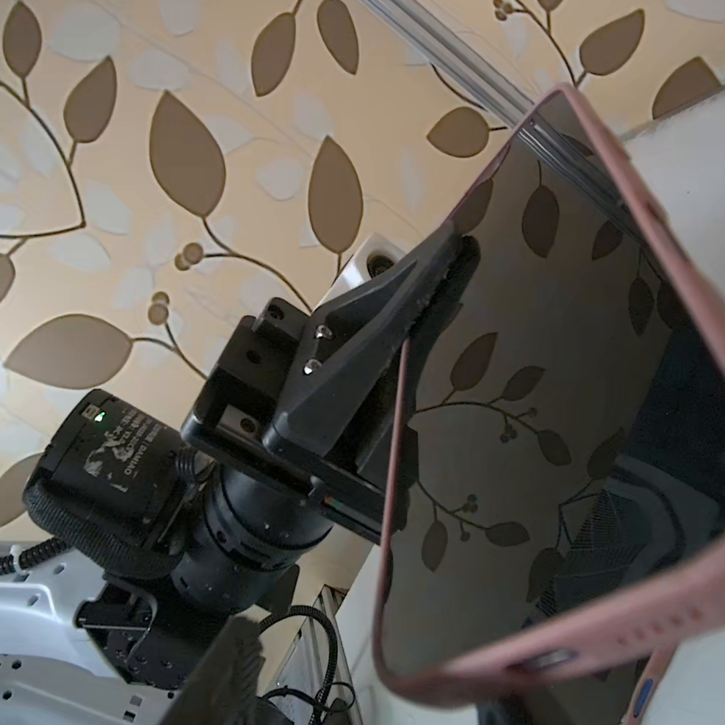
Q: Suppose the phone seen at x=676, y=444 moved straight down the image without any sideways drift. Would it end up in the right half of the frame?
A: yes
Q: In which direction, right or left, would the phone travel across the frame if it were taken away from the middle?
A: right
